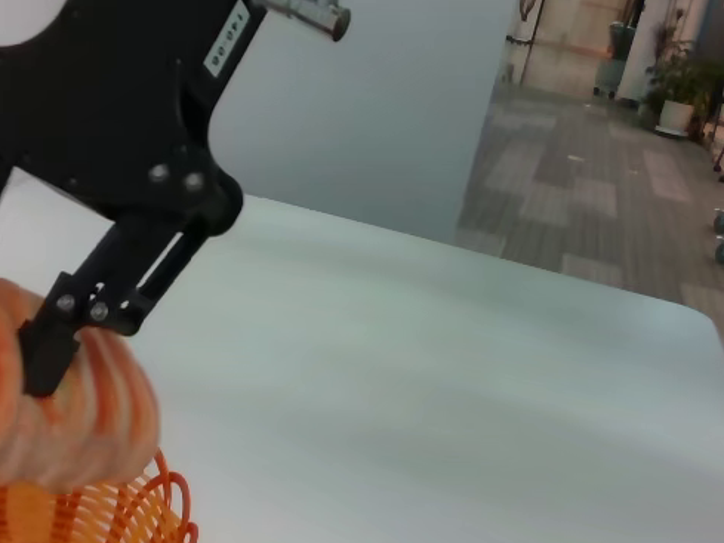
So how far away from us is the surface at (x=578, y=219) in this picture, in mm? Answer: Approx. 3442mm.
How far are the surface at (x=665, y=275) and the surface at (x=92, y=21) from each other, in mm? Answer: Approx. 2991mm.
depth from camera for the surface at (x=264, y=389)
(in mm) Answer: Approx. 533mm.
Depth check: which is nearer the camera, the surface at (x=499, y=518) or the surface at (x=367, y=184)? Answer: The surface at (x=499, y=518).
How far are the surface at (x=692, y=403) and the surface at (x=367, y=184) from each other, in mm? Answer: Approx. 452mm.
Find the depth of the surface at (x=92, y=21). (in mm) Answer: Approx. 229mm.
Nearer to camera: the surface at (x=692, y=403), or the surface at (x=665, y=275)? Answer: The surface at (x=692, y=403).
